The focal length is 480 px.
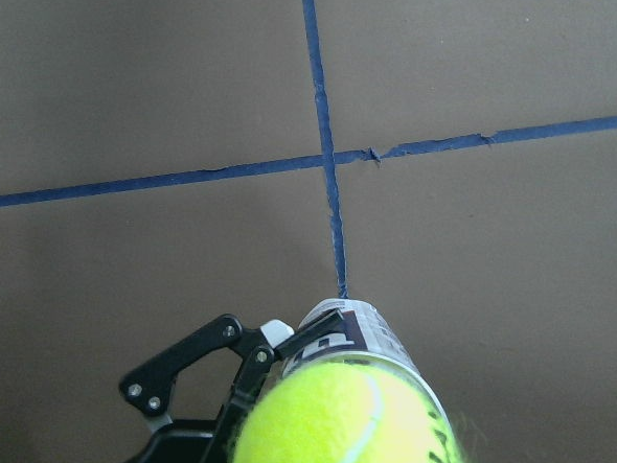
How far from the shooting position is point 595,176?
390 millimetres

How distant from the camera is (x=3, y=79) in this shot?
42.5 cm

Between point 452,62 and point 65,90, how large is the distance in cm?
33.3

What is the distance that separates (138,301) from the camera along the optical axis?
1.355ft

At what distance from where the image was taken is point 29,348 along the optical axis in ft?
1.373

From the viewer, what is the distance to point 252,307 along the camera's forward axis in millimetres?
406

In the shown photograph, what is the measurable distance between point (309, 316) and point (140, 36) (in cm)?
28.2

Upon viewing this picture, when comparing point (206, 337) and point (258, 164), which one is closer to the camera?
point (206, 337)

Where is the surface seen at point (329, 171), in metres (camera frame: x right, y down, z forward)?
(0.018, -0.050, 0.404)

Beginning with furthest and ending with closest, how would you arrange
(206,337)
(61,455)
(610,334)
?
(61,455)
(610,334)
(206,337)

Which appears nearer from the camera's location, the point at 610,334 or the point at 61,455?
the point at 610,334

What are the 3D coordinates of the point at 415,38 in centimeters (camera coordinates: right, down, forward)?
(8.9, -16.1, 40.2)

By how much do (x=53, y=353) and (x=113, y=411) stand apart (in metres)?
0.072

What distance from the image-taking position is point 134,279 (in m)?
0.414

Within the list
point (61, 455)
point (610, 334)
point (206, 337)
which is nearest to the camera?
point (206, 337)

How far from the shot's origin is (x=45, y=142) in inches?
16.57

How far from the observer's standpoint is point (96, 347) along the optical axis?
16.33 inches

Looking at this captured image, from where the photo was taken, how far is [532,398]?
0.390 meters

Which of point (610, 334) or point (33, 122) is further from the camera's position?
point (33, 122)

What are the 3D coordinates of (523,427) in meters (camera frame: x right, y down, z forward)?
(0.172, 0.157, 0.390)

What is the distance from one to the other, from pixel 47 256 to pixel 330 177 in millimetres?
256

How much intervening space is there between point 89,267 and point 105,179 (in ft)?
0.254

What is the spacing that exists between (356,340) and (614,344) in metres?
0.281
